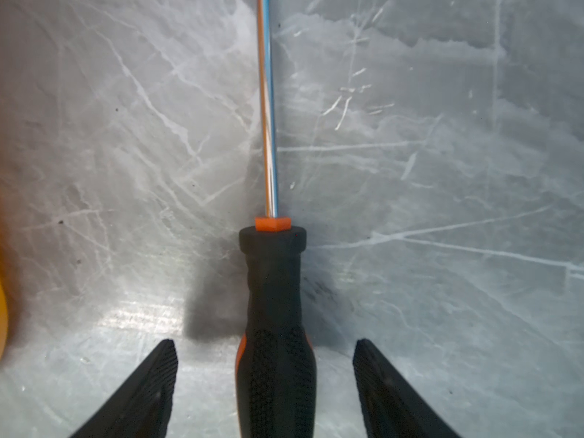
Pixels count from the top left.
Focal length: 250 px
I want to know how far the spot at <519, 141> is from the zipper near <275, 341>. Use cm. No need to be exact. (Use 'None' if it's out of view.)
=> None
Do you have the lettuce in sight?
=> Nope
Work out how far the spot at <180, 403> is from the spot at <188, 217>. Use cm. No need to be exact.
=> Approximately 8 cm
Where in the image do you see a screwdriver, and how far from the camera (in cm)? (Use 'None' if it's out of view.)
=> <275, 303>, 9 cm
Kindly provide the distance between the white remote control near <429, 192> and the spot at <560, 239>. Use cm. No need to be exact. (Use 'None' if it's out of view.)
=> None
